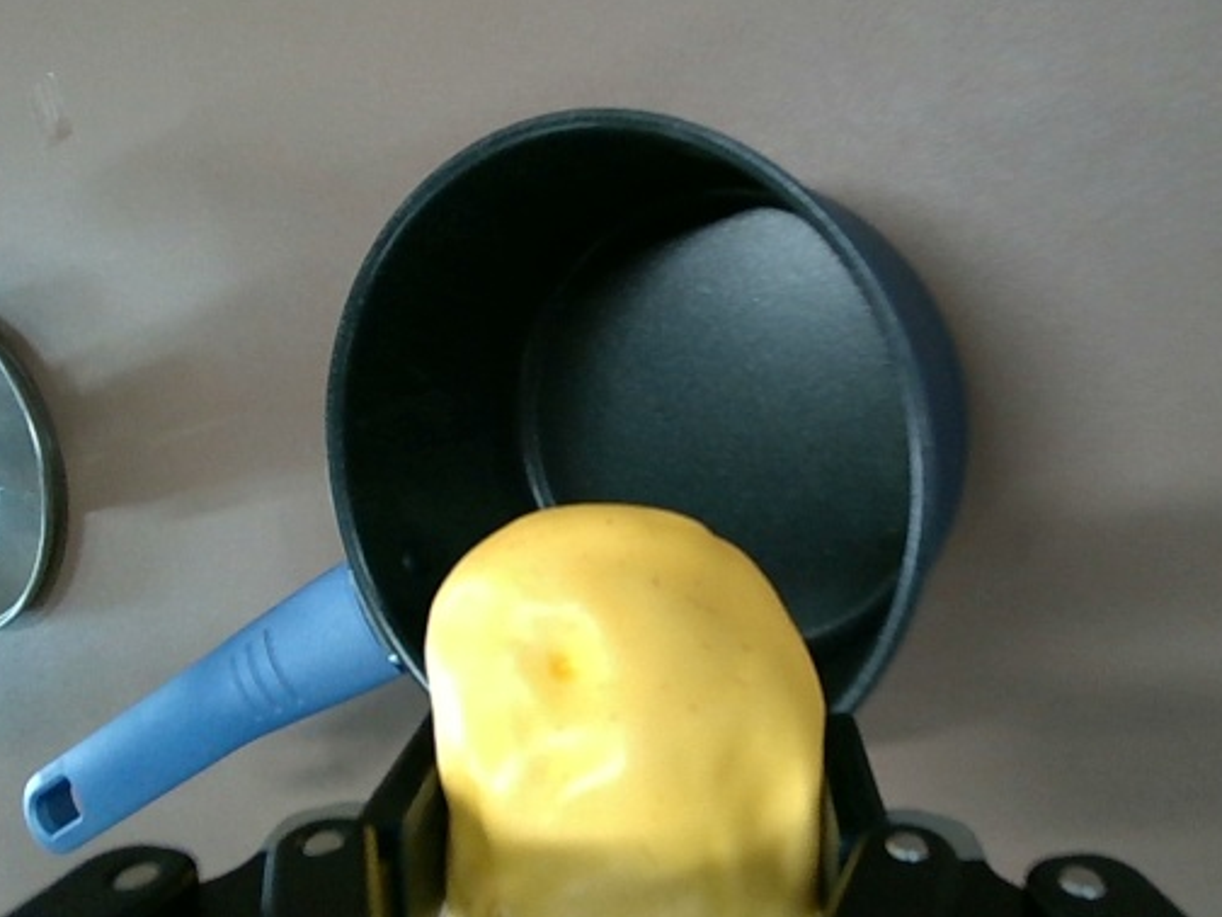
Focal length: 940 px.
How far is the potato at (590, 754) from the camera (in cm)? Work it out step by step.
Real span ≈ 5.7 cm
Endpoints: (437, 764), (824, 739)
Span in pixels = sqrt((824 - 437)^2 + (764 - 739)^2) = 388 px
Distance = focal length * real span / span in pixels = 940 * 5.7 / 388 = 13.8 cm
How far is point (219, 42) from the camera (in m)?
0.388
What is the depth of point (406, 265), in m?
0.256
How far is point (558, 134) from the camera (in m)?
0.226
